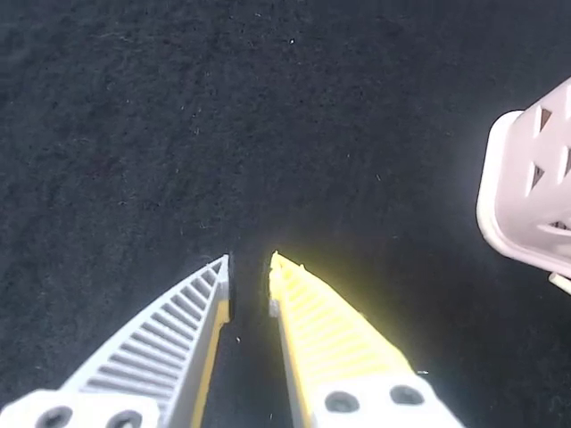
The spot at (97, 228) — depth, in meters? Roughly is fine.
About 0.16 meters.

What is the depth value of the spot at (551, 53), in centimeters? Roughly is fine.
Approximately 21 centimeters.

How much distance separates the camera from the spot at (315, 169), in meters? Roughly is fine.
The spot at (315, 169) sits about 0.18 meters away.

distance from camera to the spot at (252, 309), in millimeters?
I'd say 160 millimeters.

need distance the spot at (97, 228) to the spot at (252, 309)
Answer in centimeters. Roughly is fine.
Around 7 centimeters.

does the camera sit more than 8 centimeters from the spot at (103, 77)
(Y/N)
Y

